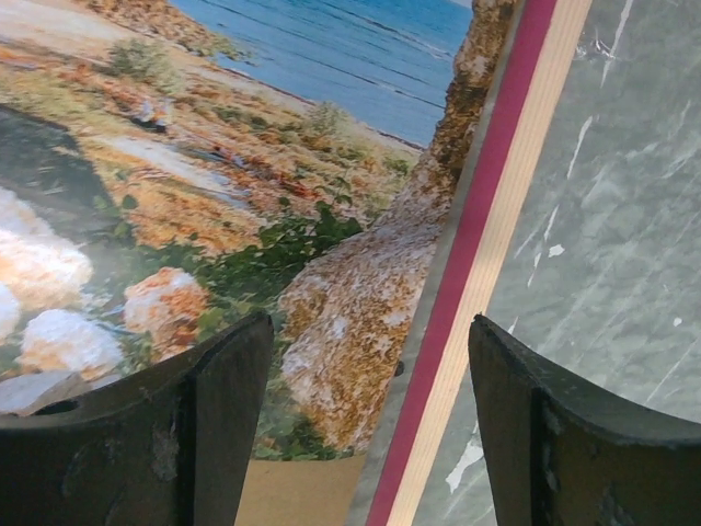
What's the camera's distance to the surface at (x=206, y=82) in millimeters? Tell me briefly. -> The surface at (x=206, y=82) sits 158 millimetres from the camera.
Which one is more in the foreground, the surface at (x=140, y=406) or the surface at (x=370, y=31)? Answer in a sentence. -> Comparing how far the surface at (x=140, y=406) and the surface at (x=370, y=31) are from the camera, the nearer is the surface at (x=140, y=406).
Depth to the surface at (x=69, y=299), please. Report lengths in millimeters. Answer in a sentence. -> From the lens, the surface at (x=69, y=299) is about 173 millimetres away.
Find the depth of the surface at (x=615, y=156). Report lengths in millimeters. Answer in a sentence. -> The distance between the lens and the surface at (x=615, y=156) is 211 millimetres.
I'd like the distance from the camera to the surface at (x=27, y=402). Report lengths in millimeters. Answer in a sentence. -> The distance between the camera and the surface at (x=27, y=402) comes out to 183 millimetres.
